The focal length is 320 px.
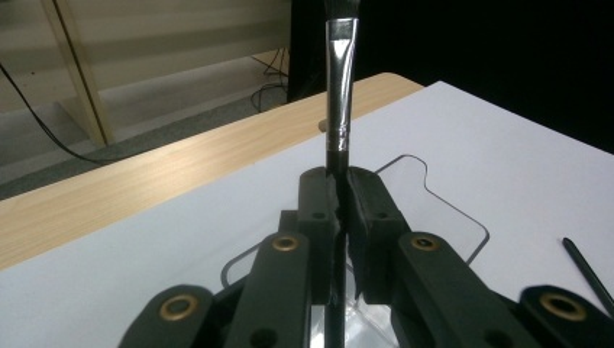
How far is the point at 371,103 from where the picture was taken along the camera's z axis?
0.491 meters

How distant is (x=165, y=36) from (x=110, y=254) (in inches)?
50.08

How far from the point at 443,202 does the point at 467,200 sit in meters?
0.159

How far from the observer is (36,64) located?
3.258 feet

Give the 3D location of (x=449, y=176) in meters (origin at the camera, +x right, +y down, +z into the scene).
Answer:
(0.155, 0.002, 0.341)

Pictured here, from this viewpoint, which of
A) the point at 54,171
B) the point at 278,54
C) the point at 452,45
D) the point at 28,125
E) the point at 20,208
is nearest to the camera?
the point at 20,208

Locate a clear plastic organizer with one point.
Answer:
[440, 208]

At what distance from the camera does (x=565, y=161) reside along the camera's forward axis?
39.3 cm

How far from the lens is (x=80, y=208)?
27.1cm

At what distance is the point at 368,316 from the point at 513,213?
199 mm

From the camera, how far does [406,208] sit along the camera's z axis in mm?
194

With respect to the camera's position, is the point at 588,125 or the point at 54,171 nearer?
the point at 588,125

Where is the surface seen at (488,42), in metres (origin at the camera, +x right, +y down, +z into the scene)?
(0.521, -0.377, 0.896)

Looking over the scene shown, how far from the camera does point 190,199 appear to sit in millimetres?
267

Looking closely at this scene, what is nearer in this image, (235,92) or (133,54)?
(133,54)

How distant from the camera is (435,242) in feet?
0.232

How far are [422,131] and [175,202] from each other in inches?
12.04

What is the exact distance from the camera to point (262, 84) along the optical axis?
192.0 centimetres

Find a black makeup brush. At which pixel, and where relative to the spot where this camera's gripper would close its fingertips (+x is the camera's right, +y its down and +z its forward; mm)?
(341,87), offset (1, -34, -18)
